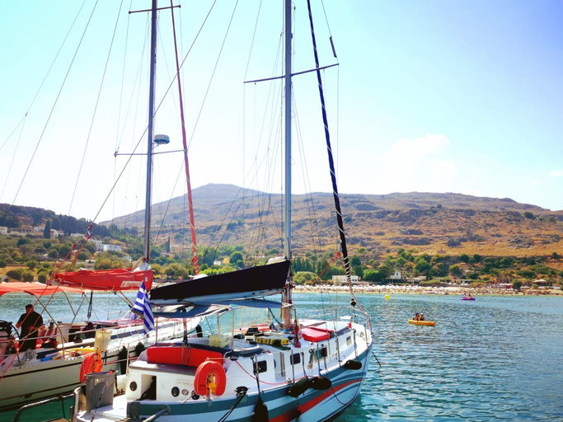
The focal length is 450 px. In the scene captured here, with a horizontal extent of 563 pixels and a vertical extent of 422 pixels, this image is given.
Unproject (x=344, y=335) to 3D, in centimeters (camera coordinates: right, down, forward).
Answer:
(245, 484, 1744)

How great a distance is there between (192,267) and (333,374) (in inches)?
442

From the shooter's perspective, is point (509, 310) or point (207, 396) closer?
point (207, 396)

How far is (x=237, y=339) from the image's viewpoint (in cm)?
1372

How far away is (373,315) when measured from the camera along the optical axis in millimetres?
63035

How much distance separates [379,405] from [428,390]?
4.00m

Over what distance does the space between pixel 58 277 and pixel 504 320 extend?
5794 centimetres

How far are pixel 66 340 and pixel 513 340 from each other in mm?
36361

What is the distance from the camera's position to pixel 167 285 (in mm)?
12320

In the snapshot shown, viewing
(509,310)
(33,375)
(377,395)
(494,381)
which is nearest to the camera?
(33,375)

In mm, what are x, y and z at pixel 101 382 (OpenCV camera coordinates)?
(-4403, 4210, 10891)

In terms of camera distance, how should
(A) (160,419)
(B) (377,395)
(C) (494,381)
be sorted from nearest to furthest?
(A) (160,419) < (B) (377,395) < (C) (494,381)

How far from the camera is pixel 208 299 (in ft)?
40.8

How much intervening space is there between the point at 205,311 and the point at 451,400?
13.1 m

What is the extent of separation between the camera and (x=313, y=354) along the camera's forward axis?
569 inches

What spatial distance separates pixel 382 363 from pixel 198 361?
1906 centimetres

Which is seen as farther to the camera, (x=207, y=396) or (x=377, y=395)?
(x=377, y=395)

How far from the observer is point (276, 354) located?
41.9 feet

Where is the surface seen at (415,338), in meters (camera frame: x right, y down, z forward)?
(11.55, 11.04, 39.19)

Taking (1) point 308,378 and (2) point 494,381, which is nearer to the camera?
(1) point 308,378

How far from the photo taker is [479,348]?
3496 cm

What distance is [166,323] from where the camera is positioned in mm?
25245

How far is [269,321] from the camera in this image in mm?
17290
